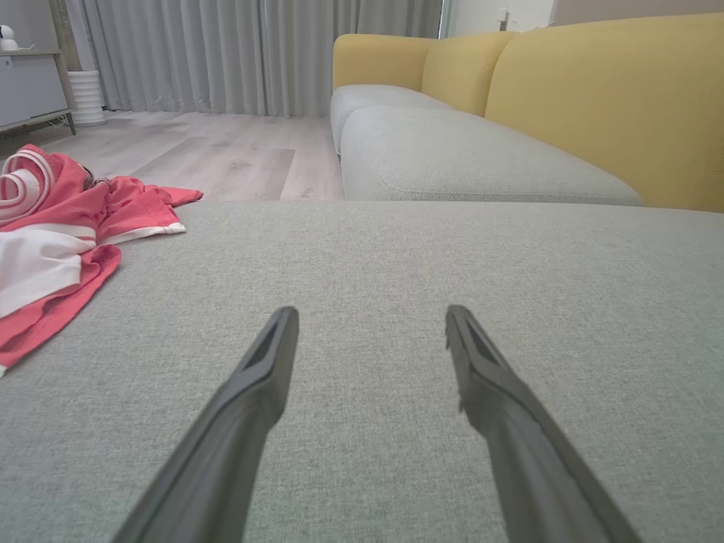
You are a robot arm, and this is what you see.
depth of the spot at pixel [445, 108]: 1.7 m
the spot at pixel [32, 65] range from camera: 2.1 m
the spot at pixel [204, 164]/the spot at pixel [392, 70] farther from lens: the spot at pixel [392, 70]
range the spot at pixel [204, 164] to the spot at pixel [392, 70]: 1.5 m
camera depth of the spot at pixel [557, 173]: 0.7 m
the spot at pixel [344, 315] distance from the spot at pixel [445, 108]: 1.7 m
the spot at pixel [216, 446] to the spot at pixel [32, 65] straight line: 3.0 m
